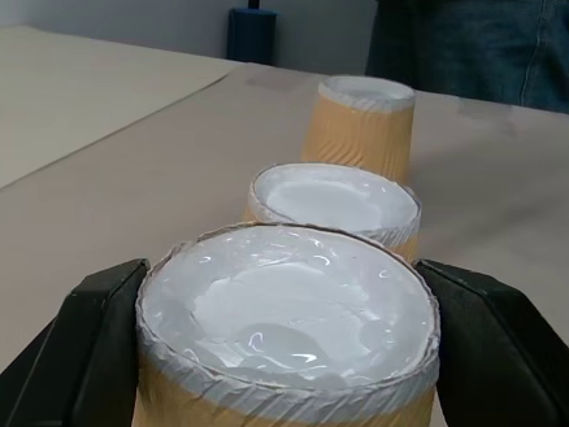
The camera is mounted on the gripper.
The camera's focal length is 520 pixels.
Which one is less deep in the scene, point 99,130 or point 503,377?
point 503,377

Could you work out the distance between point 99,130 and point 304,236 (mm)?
360

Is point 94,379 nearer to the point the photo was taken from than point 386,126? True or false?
True.

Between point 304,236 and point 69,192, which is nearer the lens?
point 304,236

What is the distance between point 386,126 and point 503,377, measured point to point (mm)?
218

